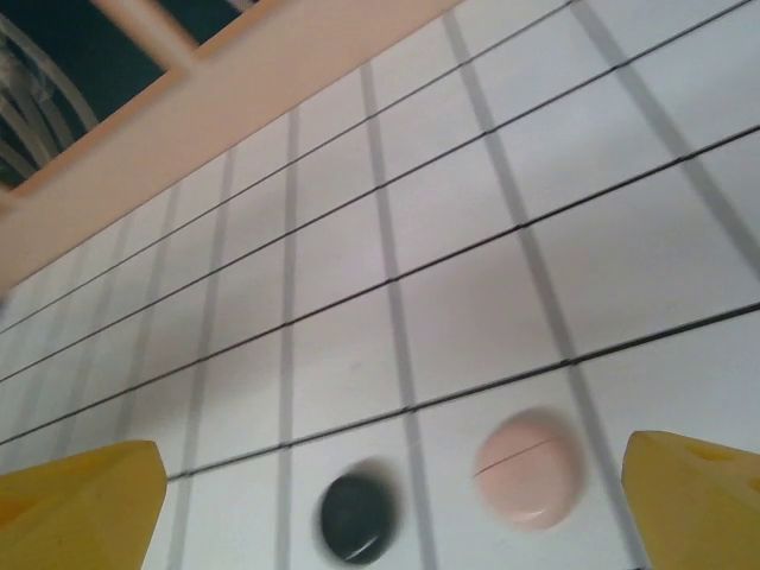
Alignment to the shut black charging case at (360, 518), two components please: lateral and vertical.
1) left: 1.3 cm / down: 15.7 cm
2) left: 1.3 cm / up: 15.7 cm
1)
Distance from the jaw tips to the shut black charging case along the approach axis?
1) 10.8 cm
2) 21.1 cm
1)
